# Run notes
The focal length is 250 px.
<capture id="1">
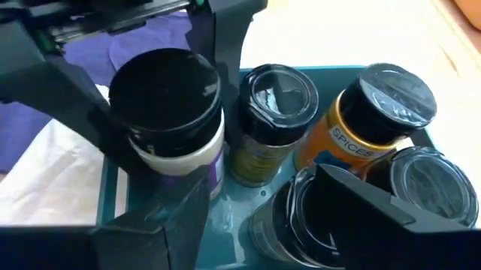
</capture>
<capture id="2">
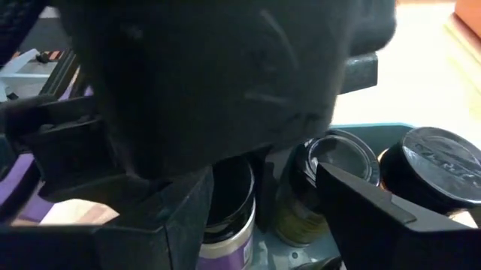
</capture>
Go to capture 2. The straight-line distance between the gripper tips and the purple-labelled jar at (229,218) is 23 mm.
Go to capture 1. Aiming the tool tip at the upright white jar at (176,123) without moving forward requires 34 mm left and 29 mm up.
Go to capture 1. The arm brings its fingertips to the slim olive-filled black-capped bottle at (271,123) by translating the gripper 5 mm right, 18 mm up and 22 mm forward.
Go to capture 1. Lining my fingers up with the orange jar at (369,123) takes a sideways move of 61 mm right.
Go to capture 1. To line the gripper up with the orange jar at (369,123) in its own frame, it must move 15 mm up.
